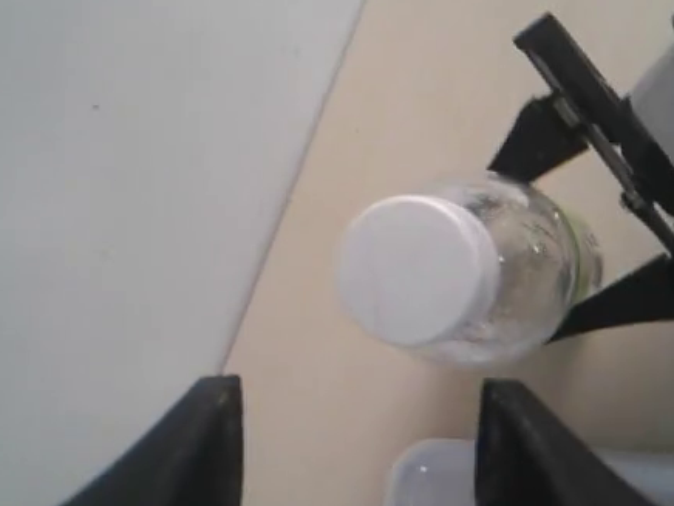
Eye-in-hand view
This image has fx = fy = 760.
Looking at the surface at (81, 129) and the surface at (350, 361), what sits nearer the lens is the surface at (81, 129).
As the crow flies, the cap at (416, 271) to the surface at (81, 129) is 22.1 cm.
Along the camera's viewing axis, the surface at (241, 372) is 48.0 cm out.
